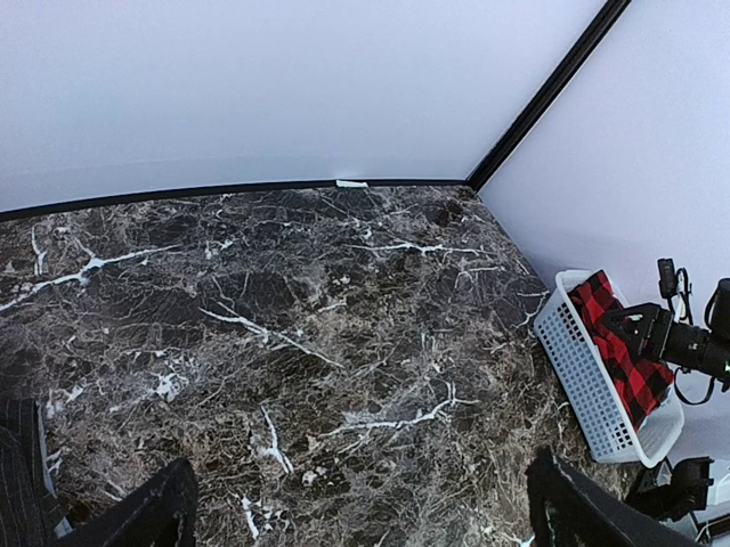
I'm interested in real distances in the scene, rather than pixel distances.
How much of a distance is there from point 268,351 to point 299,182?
0.31 metres

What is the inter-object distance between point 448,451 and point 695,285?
581mm

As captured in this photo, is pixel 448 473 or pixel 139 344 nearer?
pixel 139 344

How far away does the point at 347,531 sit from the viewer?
31.7cm

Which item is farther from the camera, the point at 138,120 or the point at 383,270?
the point at 383,270

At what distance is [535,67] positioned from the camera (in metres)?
0.65

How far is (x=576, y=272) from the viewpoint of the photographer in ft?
2.00

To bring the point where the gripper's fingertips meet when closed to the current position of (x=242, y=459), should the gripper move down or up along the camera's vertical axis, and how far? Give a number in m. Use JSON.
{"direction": "down", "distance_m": 0.115}

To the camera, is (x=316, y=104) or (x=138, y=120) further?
(x=316, y=104)

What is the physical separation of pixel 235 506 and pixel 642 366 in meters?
0.68

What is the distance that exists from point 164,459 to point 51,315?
184 millimetres

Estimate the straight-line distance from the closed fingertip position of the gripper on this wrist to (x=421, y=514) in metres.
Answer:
0.34

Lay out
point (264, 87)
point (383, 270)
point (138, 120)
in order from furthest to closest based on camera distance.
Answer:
point (383, 270)
point (264, 87)
point (138, 120)

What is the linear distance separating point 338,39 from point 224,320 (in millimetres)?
364

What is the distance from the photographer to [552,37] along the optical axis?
1.913ft

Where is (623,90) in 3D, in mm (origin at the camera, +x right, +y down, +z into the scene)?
(531, -365, 589)

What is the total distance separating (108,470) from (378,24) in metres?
0.57

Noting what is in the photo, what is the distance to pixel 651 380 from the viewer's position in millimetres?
552

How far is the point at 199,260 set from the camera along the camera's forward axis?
430 mm

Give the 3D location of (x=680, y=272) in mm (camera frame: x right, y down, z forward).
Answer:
(445, -3, 407)

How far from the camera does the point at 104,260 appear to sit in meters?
0.37

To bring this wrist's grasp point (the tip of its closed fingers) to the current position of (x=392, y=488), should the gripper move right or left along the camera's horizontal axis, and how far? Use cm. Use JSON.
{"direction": "right", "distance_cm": 3.7}

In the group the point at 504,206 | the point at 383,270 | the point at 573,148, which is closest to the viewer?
the point at 383,270

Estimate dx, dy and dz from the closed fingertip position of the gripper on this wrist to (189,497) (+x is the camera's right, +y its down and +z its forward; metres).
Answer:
(-0.047, 0.006, -0.005)

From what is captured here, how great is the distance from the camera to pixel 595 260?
71.4 centimetres

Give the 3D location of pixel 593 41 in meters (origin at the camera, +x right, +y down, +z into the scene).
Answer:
(0.483, -0.473, 0.592)

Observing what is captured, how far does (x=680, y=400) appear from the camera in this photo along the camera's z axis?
563 millimetres
